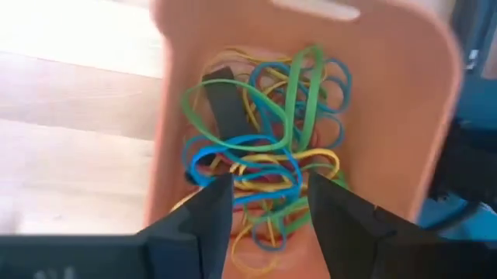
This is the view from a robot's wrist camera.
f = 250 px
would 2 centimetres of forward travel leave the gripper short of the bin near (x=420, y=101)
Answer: Yep
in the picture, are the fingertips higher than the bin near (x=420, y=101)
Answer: Nope
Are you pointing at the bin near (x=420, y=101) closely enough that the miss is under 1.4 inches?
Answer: Nope
